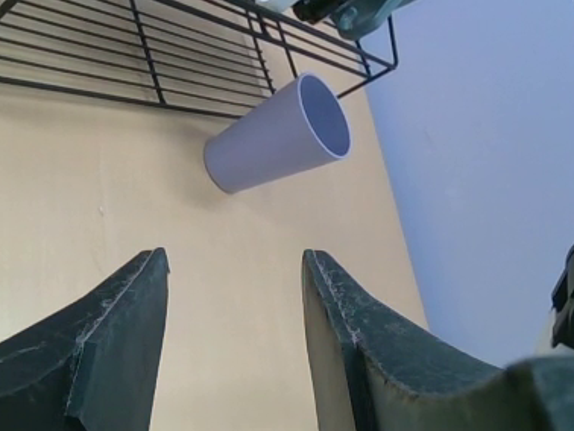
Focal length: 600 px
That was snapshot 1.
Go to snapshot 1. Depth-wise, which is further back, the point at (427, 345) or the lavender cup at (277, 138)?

lavender cup at (277, 138)

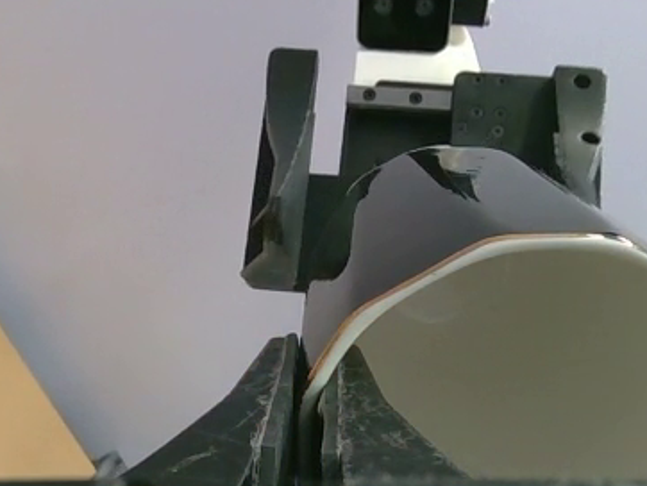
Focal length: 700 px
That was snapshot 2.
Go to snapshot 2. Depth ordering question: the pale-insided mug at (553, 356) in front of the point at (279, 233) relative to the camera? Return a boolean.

True

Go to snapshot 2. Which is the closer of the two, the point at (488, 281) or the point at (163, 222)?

point at (488, 281)

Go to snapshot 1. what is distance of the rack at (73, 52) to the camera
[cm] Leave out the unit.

48

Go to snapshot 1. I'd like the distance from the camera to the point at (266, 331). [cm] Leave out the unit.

57

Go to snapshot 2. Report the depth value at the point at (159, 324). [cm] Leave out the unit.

80

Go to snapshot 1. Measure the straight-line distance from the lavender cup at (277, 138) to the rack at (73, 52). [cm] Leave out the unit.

19

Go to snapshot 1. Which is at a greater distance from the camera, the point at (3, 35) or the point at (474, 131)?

point at (474, 131)

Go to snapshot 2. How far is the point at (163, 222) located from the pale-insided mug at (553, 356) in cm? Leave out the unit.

67

